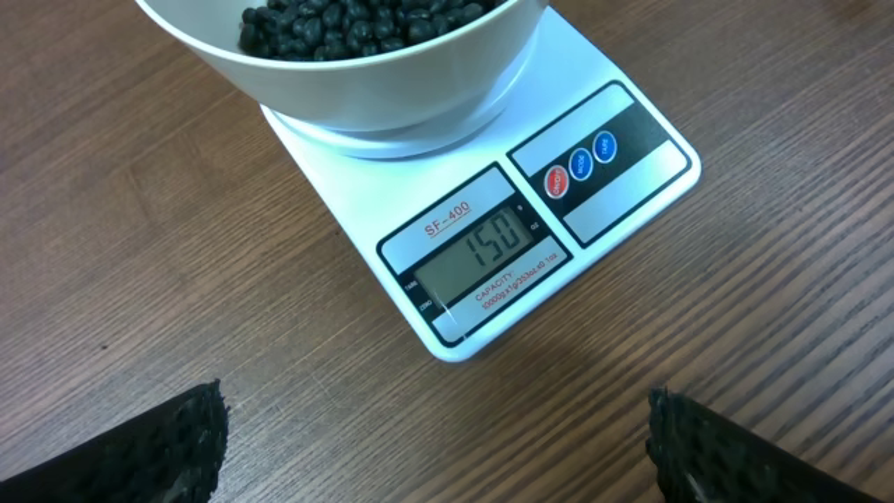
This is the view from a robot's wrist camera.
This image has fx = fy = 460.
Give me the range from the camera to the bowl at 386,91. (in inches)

Depth: 5.7 inches.

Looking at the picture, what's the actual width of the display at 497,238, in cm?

Around 2.0 centimeters, I'd say.

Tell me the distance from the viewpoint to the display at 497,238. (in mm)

Roughly 198 millimeters.

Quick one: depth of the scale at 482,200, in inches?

8.0 inches, roughly.

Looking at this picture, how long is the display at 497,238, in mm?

Roughly 51 millimeters at its longest.

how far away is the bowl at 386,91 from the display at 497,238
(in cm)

Looks like 8.1 centimeters.

